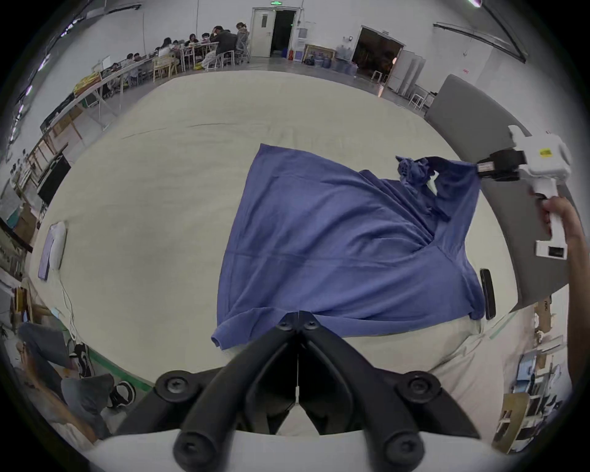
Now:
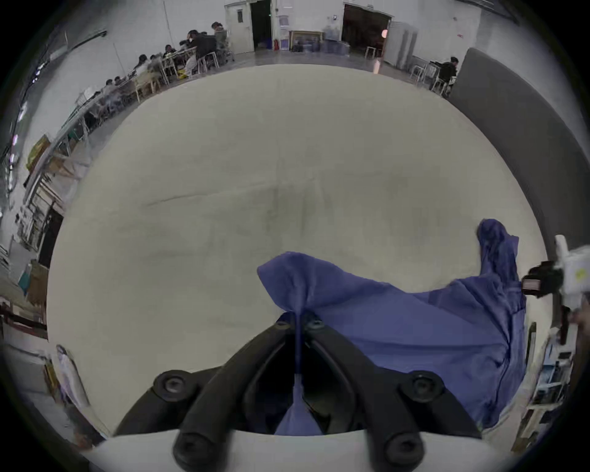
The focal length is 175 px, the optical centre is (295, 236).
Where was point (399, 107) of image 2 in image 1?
[368, 109]
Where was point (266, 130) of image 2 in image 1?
[271, 105]
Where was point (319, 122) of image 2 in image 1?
[304, 106]
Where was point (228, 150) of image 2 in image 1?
[246, 109]
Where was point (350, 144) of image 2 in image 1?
[320, 118]
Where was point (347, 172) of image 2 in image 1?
[313, 128]
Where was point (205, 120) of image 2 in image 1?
[231, 95]
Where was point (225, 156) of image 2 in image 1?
[244, 112]
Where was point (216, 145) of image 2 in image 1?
[238, 107]
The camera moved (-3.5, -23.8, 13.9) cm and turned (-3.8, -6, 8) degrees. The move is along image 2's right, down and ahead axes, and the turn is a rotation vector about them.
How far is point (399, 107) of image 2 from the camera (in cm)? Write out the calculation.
In image 1: (368, 109)
Lens distortion: too large to triangulate
Depth: about 40.8 cm
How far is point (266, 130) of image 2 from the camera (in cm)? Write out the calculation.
In image 1: (271, 105)
Lens distortion: too large to triangulate
Depth: about 31.3 cm
